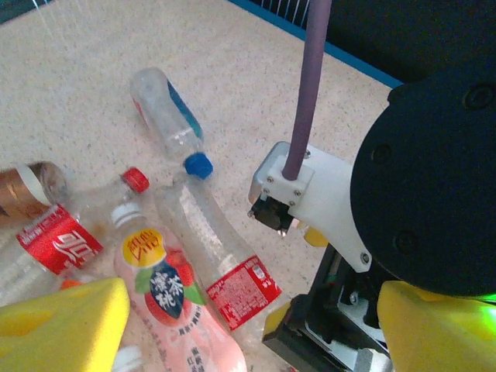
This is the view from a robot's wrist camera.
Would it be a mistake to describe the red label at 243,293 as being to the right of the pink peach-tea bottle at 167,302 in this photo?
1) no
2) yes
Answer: 1
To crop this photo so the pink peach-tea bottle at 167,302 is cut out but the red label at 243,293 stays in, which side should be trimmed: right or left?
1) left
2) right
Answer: 1
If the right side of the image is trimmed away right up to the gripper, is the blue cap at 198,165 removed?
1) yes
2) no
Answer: 2
